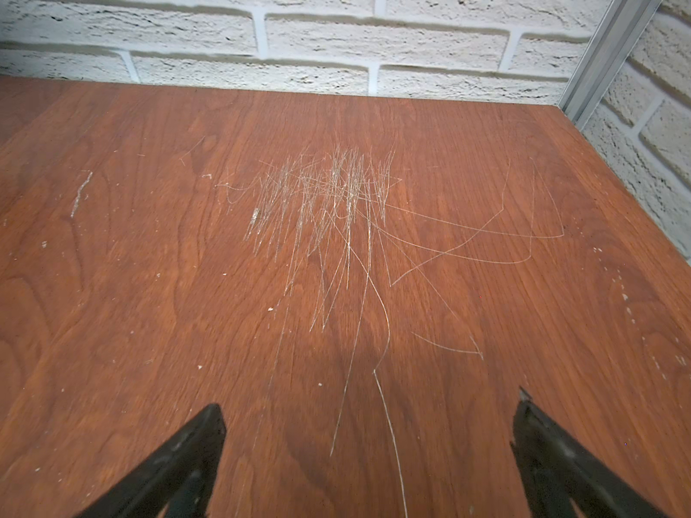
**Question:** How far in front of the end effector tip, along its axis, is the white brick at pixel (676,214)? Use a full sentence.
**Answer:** Projected onto the approach axis, the distance from the fingertips to the white brick at pixel (676,214) comes to 22.6 centimeters.

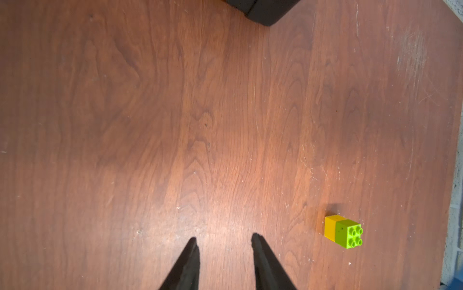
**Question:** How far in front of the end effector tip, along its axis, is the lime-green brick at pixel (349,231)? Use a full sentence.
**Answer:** Projected onto the approach axis, the distance from the fingertips to the lime-green brick at pixel (349,231) comes to 10.2 centimeters.

